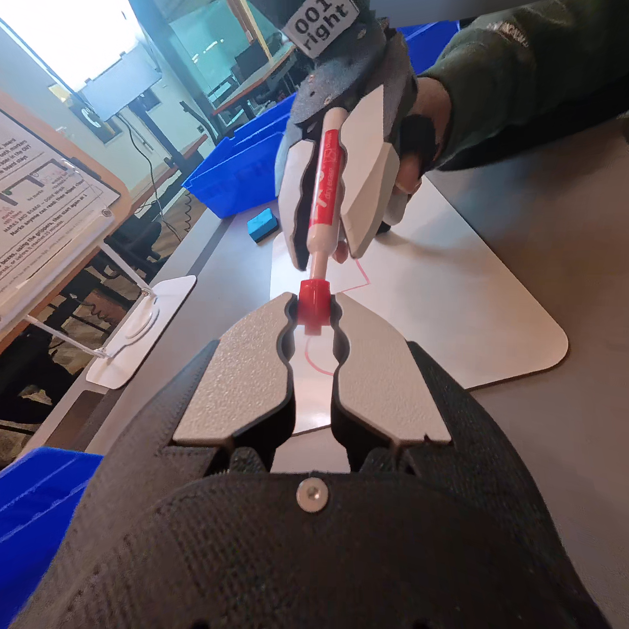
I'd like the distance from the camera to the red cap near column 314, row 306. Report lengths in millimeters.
131 millimeters.
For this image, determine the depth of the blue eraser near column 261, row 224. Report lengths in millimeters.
It's 444 millimeters away.
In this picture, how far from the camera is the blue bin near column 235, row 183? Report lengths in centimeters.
It's about 52.5 centimeters away.
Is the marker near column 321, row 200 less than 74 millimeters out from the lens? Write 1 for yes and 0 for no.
0
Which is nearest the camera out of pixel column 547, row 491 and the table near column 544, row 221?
The closer one is pixel column 547, row 491.
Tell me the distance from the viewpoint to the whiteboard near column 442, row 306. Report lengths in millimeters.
Roughly 215 millimeters.
